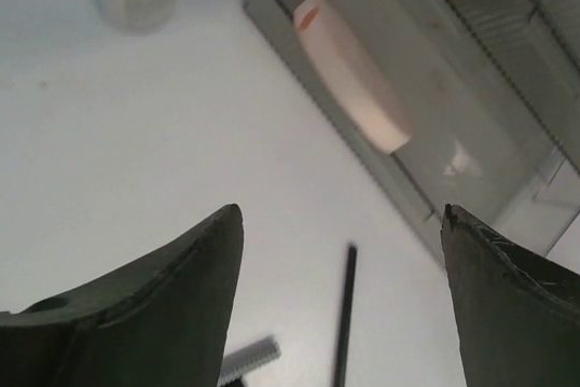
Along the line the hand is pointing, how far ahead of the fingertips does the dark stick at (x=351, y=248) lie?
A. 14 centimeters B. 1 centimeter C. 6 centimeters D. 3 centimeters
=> C
